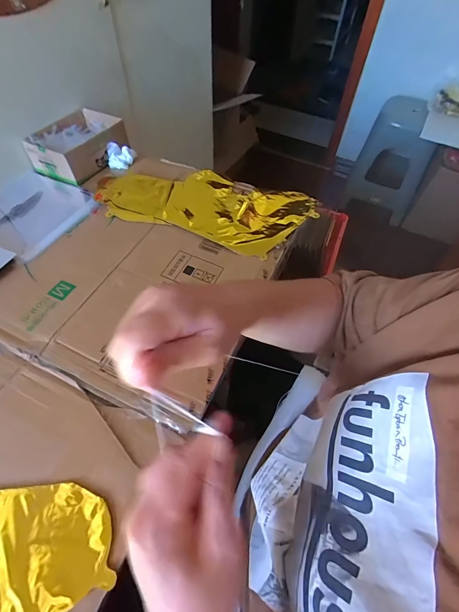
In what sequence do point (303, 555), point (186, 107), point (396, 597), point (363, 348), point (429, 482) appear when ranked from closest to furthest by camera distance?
point (396, 597) < point (429, 482) < point (303, 555) < point (363, 348) < point (186, 107)

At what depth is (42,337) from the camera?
0.45 metres

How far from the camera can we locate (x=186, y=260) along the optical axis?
1.802 feet

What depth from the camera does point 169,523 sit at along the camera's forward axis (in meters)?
0.17

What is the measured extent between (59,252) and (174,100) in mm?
1232

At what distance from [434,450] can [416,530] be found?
0.164 feet

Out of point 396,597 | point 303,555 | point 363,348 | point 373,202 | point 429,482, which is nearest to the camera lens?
point 396,597

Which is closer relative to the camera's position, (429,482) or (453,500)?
(453,500)

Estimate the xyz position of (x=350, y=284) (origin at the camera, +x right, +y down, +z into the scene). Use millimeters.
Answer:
(138, -26, 354)

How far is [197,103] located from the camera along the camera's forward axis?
1.44m

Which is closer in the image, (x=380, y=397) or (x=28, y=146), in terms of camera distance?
(x=380, y=397)

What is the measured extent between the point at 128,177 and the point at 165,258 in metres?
0.24

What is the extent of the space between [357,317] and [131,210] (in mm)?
491

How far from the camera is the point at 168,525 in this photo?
0.17 m

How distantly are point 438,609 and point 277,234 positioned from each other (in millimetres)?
527

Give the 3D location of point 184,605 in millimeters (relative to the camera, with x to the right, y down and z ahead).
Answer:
(-24, 160, 170)

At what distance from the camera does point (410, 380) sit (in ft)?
0.78

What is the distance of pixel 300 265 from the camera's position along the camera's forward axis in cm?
95.1

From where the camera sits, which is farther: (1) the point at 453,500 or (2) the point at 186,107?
(2) the point at 186,107

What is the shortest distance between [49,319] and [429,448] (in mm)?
491

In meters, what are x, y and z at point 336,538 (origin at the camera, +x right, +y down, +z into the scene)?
(0.077, 0.166, 0.225)

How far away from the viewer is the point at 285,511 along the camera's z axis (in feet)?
1.00

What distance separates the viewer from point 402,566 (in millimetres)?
191
